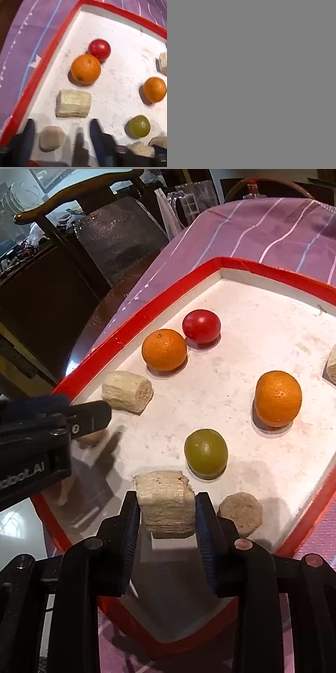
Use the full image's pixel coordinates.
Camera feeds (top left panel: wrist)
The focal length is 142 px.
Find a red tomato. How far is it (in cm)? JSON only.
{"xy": [99, 49], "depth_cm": 17.1}
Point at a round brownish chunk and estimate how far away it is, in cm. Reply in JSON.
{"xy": [52, 138], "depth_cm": 14.0}
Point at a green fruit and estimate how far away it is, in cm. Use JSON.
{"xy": [139, 126], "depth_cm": 13.2}
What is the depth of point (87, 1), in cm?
22.3
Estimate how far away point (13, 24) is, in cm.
22.5
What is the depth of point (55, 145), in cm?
13.8
